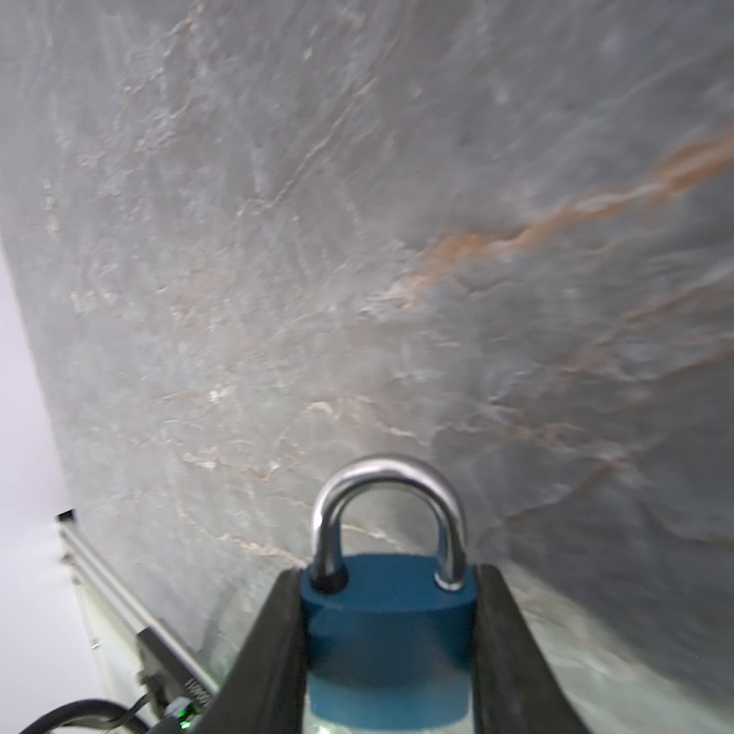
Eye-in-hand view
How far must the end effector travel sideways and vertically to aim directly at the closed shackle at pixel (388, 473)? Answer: Translate 3 mm to the right and 34 mm up.
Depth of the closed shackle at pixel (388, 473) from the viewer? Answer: Roughly 80 mm.
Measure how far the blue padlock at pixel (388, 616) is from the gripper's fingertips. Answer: The gap is 19 mm.
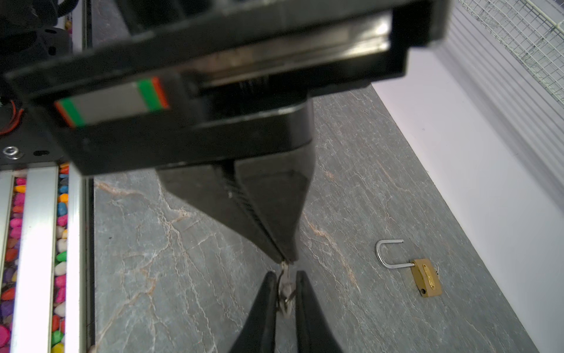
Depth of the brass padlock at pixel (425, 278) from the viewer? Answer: Roughly 353 mm.
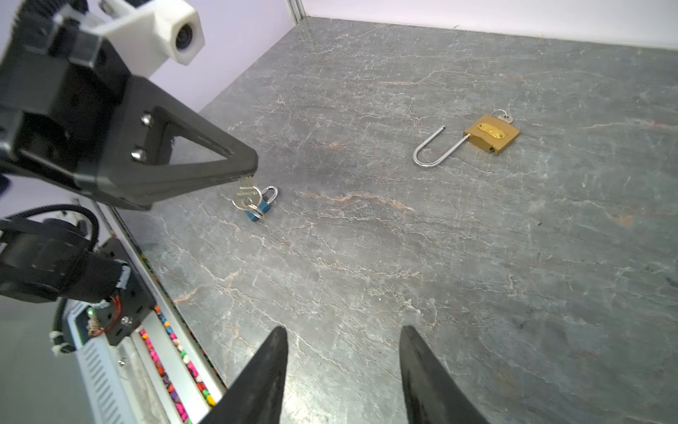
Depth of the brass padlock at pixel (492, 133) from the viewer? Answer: Roughly 339 mm.
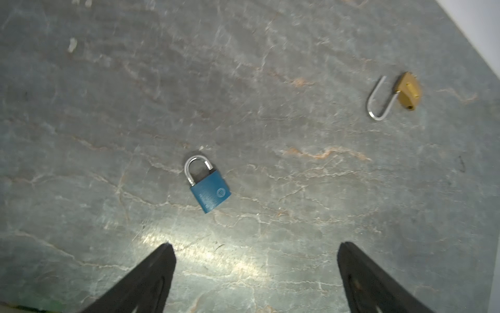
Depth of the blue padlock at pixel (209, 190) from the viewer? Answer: Roughly 208 mm.
